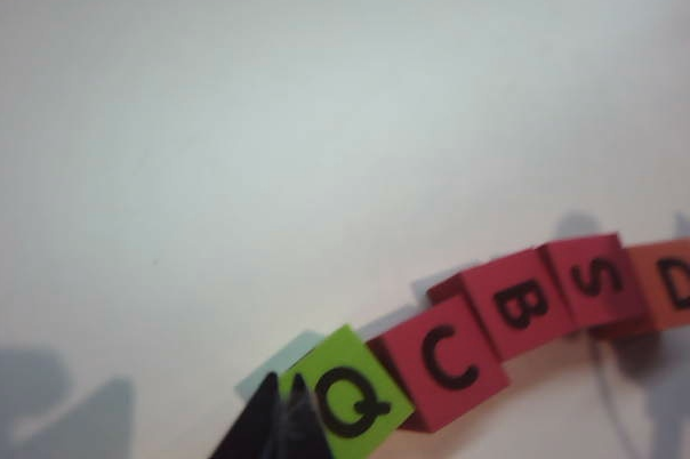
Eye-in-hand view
Shift needed to aim at the lime green block at (363, 404), excluding any forward motion in millimetres?
Right: 22 millimeters, down: 128 millimeters

Measured only along the gripper's pointing direction, how far away from the fingertips is the pink-red block at (440, 355) in millimetres?
123 millimeters

What side-to-side motion aligns the claw with the pink-red block at (440, 355) in millimetres?
Right: 61 millimeters

In the approach direction, what's the distance between the fingertips and the lime green block at (363, 404) in millimetres?
99 millimeters

